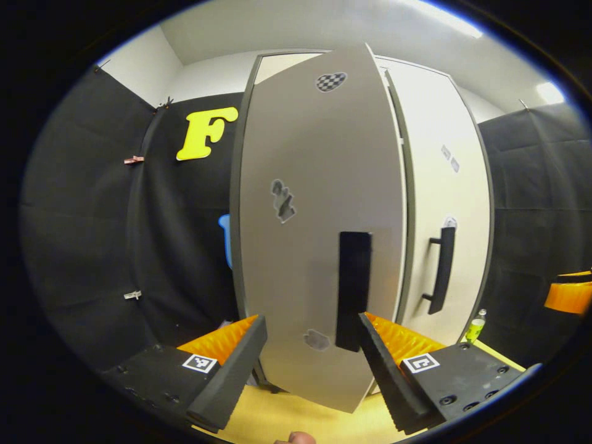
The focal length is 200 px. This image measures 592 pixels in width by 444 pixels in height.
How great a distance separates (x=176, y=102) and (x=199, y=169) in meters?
0.581

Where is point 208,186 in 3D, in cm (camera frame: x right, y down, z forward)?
(-40.5, -18.5, 83.6)

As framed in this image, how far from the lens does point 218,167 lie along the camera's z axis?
84.0cm

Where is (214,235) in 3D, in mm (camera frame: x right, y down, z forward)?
(-370, 70, 841)

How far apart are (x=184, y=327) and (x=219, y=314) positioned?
0.234 m

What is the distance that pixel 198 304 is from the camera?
81.1cm

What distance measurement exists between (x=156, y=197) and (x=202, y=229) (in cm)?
30.8

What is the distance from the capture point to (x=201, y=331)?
796mm

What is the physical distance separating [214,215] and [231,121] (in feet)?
1.784

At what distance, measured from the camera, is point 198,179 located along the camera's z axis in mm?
828

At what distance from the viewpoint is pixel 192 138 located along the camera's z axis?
2.670 ft

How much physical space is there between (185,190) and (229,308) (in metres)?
0.671

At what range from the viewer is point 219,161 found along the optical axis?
839 mm

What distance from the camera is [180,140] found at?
2.643ft

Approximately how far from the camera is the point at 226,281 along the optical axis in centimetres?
84.5

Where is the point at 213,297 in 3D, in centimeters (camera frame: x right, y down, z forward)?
(-40.9, 41.0, 83.1)

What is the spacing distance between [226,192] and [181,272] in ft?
1.575

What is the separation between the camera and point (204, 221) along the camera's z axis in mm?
834
